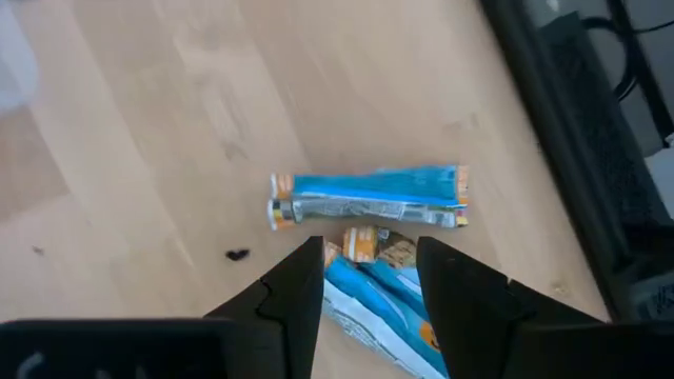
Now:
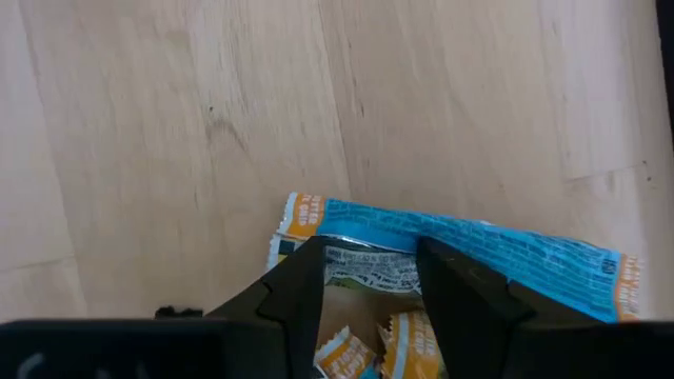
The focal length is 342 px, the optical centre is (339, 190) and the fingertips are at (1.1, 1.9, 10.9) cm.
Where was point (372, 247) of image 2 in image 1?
[326, 196]
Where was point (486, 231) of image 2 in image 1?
[384, 175]
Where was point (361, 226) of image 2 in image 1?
[318, 186]
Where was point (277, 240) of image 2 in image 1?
[271, 202]
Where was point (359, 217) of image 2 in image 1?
[315, 182]
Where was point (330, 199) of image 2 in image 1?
[295, 175]
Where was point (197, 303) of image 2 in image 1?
[244, 245]
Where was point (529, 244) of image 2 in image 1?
[407, 175]
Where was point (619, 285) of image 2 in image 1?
[457, 183]
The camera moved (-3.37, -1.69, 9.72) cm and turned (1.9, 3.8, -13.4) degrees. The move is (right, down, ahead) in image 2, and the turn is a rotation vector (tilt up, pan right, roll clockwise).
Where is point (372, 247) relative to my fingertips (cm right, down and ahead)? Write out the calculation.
Same point in image 1: (326, 196)
Lens distortion: small
With the camera's turn undone = (326, 196) rotated by (-1.9, -3.8, 13.4) degrees = (301, 201)
Shift in x = 301 - 372 = -71 px
Pixels from centre = 301 - 339 = -38 px
Depth = (focal length * move right - pixels from centre * move ahead) / shift = (342 * (-3.37) - (-38) * 9.72) / (-71) = (-1152.54 - (-369.36)) / (-71) = -783.18 / (-71) = 11.0 cm
Right of the camera = (x - centre x) * depth / focal length = (372 - 339) * 11.0 / 342 = 1.1 cm
Down from the camera = (y - centre y) * depth / focal length = (247 - 190) * 11.0 / 342 = 1.8 cm
From the fingertips = (right, down, depth) - fingertips = (1.1, 1.8, 11.0) - (1.1, 1.9, 10.9) = (0.0, -0.1, 0.1) cm
Between the fingers? yes
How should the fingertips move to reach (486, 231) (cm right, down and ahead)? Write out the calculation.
Same point in image 1: (384, 175)
Lens distortion: small
With the camera's turn undone = (384, 175) rotated by (-1.9, -3.8, 13.4) degrees = (362, 194)
Shift in x = 362 - 486 = -124 px
Pixels from centre = 362 - 339 = 23 px
Depth = (focal length * move right - pixels from centre * move ahead) / shift = (342 * (-3.37) - 23 * 9.72) / (-124) = (-1152.54 - 223.56) / (-124) = -1376.1 / (-124) = 11.1 cm
Right of the camera = (x - centre x) * depth / focal length = (486 - 339) * 11.1 / 342 = 4.8 cm
Down from the camera = (y - centre y) * depth / focal length = (231 - 190) * 11.1 / 342 = 1.3 cm
From the fingertips = (right, down, depth) - fingertips = (4.8, 1.3, 11.1) - (1.1, 1.9, 10.9) = (3.7, -0.6, 0.2) cm
Between the fingers? maybe
